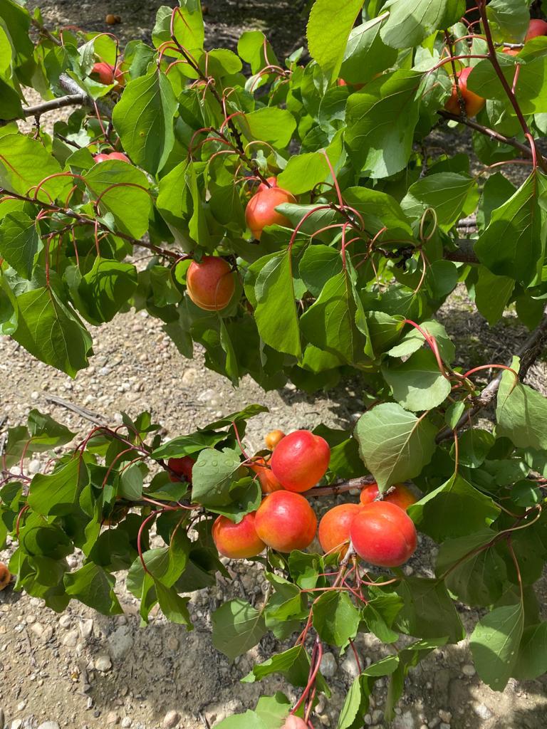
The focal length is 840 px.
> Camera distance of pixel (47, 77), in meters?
0.903 m
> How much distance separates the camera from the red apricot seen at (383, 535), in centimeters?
60.9 cm
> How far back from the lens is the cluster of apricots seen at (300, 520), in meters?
0.664 m
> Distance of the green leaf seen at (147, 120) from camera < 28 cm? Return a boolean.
false
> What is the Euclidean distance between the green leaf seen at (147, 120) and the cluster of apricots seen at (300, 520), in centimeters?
34.0 cm
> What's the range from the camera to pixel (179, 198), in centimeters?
68.7 cm
